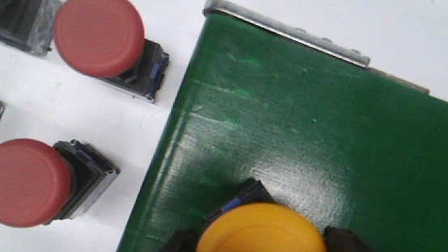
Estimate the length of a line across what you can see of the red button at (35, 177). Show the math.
True size ≈ 3.6 cm
Opposite edges: (35, 140), (35, 224)
Size in pixels = 224 - 140 = 84 px
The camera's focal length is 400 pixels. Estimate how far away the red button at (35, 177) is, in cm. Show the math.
Depth = focal length · true size / size in pixels = 400 · 3.6 / 84 = 17.1 cm
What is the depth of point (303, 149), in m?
0.185
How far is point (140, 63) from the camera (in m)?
0.203
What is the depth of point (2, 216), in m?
0.169
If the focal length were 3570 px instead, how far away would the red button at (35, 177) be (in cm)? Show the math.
Depth = focal length · true size / size in pixels = 3570 · 3.6 / 84 = 153.0 cm
